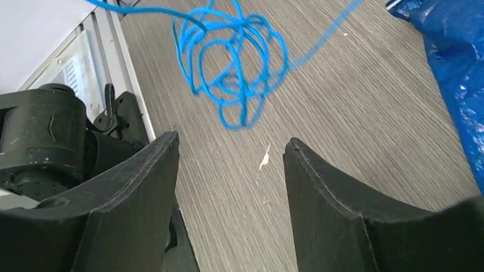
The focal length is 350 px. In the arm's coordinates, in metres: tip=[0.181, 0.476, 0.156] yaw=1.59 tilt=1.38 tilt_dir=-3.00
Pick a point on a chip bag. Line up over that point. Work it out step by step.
Chip bag: pixel (473, 77)
Where the gripper would land: (334, 197)
Gap right in the image ≈ 0.102 m
Gap up in the image ≈ 0.053 m
Image right, in the arm's axes = (cos(yaw), sin(yaw)) = (cos(1.59), sin(1.59)) = (-0.019, 1.000)
Image up, in the arm's axes = (-sin(yaw), cos(yaw)) = (-1.000, -0.019)
Move = gap right * image right + gap up * image up = 0.102 * (-0.019, 1.000) + 0.053 * (-1.000, -0.019) = (-0.055, 0.101) m
New position = tip + move = (0.181, 0.476) + (-0.055, 0.101) = (0.126, 0.577) m
Distance to move = sqrt((-0.055)^2 + 0.101^2) = 0.115 m
Lined up before moving (within 0.02 m)? 0.115 >= 0.02, so no
